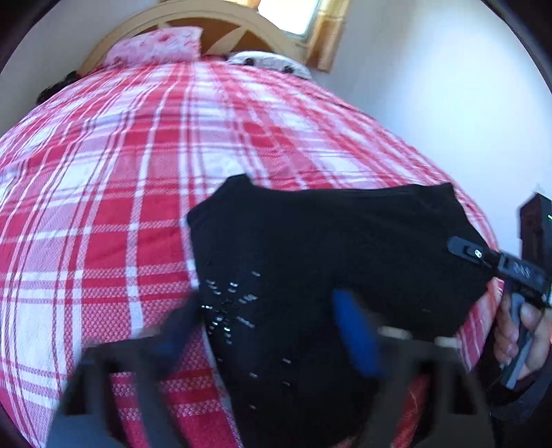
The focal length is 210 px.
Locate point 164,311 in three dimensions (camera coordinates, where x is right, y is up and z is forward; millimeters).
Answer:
(-60, -43, 105)

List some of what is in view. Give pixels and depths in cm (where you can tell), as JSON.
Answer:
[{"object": "black pants", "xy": [311, 248]}, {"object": "plaid bedspread", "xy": [104, 207], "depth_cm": 13.6}, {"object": "rhinestone star", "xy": [228, 307], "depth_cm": 9.9}]

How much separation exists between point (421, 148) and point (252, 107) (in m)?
1.652

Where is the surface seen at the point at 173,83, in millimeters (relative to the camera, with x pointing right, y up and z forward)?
(-253, 405, 411)

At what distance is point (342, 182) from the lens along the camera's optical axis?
0.237 metres

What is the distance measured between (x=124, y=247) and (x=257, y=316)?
0.103 metres

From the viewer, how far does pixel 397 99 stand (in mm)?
1357

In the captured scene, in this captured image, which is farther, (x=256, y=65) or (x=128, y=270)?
(x=256, y=65)

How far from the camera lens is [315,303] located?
0.102 meters

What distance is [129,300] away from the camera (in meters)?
0.101

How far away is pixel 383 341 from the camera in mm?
61

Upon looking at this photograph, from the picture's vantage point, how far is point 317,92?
0.827 m

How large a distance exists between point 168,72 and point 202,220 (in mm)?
800

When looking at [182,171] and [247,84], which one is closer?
[182,171]

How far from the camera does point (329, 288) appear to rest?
107mm

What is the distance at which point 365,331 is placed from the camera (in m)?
0.072

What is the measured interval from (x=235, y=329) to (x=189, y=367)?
0.117ft

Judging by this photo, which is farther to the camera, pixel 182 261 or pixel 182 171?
pixel 182 171
